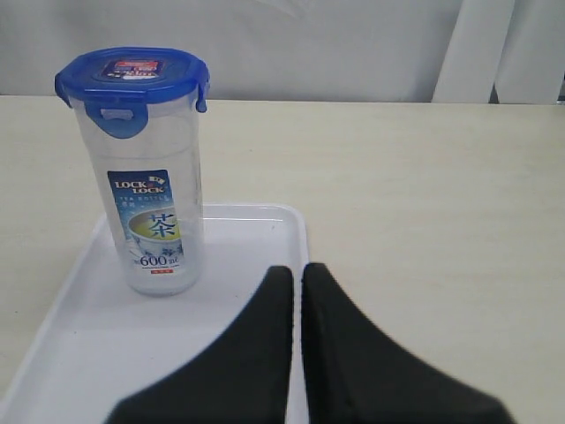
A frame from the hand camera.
dist the point at (20, 94) to the point at (192, 303), in centimeters?

52.8 centimeters

Depth estimate for the point at (22, 287), please. Answer in centimeters.

35.4 centimeters

What's the depth to the point at (501, 94), in centimeters?

71.9 centimeters

Tell me the distance between the camera and the point at (413, 159). Answer in centimeters.

56.1 centimeters

I need to know if the point at (300, 101) is closer than 43 centimeters to the camera.

No

Which is more close to camera, the point at (294, 44) or the point at (192, 303)?

The point at (192, 303)

how far away is the point at (20, 94) from the camera in this shot
Answer in centimeters.

68.2 centimeters

